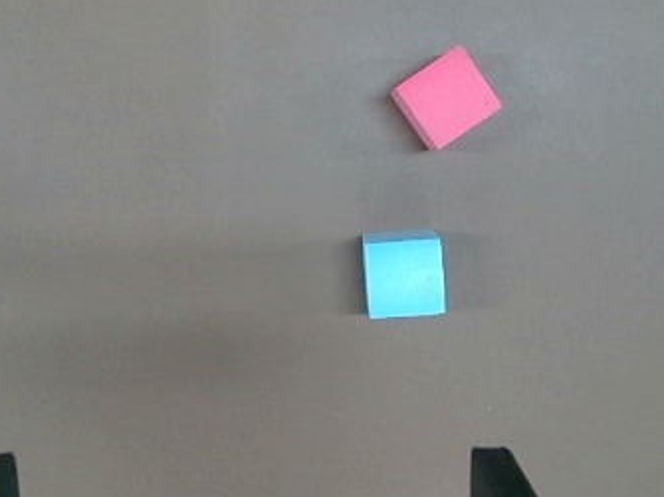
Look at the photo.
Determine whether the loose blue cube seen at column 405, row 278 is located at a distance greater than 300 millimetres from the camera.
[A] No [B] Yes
B

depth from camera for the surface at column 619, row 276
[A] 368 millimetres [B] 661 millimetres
B

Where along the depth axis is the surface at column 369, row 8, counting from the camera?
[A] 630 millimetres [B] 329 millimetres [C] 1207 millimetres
A

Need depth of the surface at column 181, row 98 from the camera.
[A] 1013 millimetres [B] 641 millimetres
B

